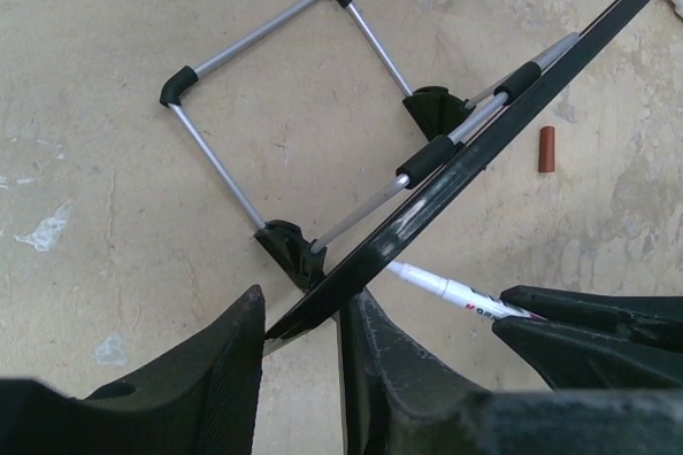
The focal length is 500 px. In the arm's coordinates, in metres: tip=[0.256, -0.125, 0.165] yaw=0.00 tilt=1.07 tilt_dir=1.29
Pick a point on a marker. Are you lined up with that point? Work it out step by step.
Marker: at (451, 290)
Going straight down, the gripper lands at: (198, 288)
Gap right in the picture: about 0.083 m
Gap up in the picture: about 0.000 m
Picture right, in the arm's axes = (cos(yaw), sin(yaw)) = (cos(0.00), sin(0.00)) = (1.000, 0.000)
Picture up, in the arm's axes = (-sin(yaw), cos(yaw)) = (0.000, 1.000)
Move = gap right * picture right + gap up * picture up = 0.083 * (1.000, 0.000) + 0.000 * (0.000, 1.000) = (0.083, 0.000) m
Goal = tip + move = (0.256, -0.125) + (0.083, 0.000) = (0.339, -0.125) m
Length of the move = sqrt(0.083^2 + 0.000^2) = 0.083 m
Lined up (within 0.02 m)? 0.083 >= 0.02, so no
